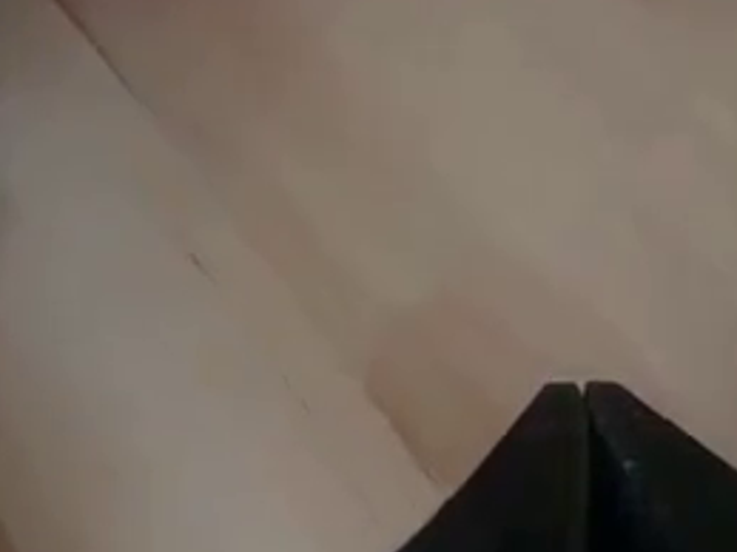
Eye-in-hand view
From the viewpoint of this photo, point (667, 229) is 15.5 centimeters away.
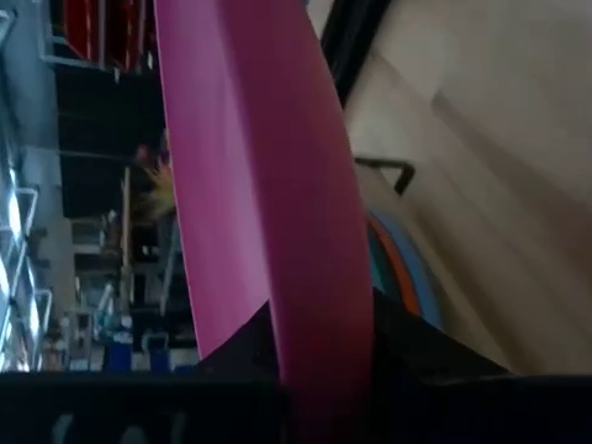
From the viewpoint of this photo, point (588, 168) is 19.4 centimeters away.
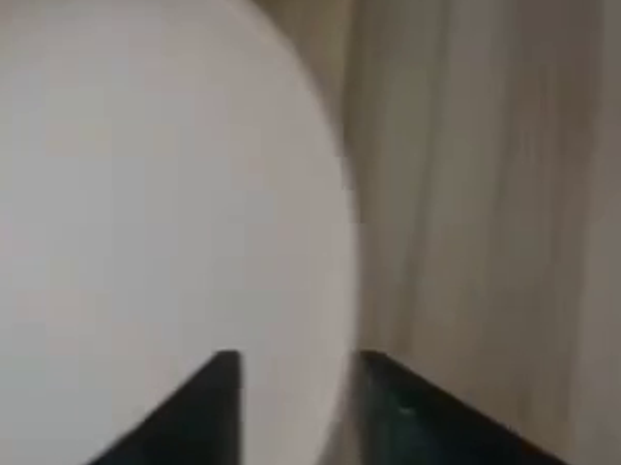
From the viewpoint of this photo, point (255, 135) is 18.0 centimeters away.
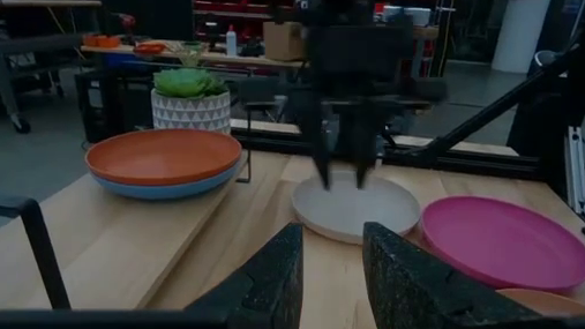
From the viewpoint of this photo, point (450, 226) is 50.5 centimeters away.
